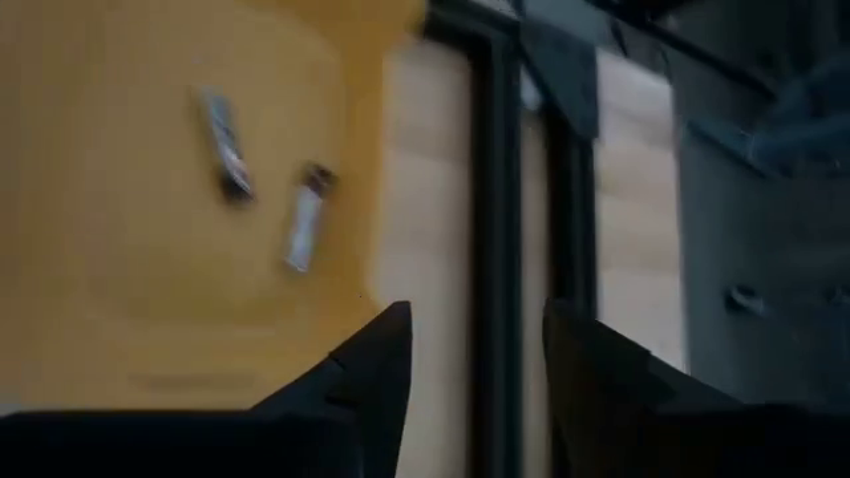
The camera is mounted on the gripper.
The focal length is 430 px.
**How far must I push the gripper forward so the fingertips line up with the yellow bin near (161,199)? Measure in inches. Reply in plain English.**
I'd say 2.2 inches.

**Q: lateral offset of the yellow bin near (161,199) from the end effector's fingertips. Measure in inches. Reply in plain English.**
4.2 inches left, approximately.

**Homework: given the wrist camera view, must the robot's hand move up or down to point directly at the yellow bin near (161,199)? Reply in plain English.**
Up.

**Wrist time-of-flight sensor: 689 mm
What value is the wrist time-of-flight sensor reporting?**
689 mm

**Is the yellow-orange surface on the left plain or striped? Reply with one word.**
Plain

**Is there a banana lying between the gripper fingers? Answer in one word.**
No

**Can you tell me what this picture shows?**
A blurry view past two dark gripper fingers shows a yellow-orange container or surface holding two small slender objects, next to pale wood and black frame bars.

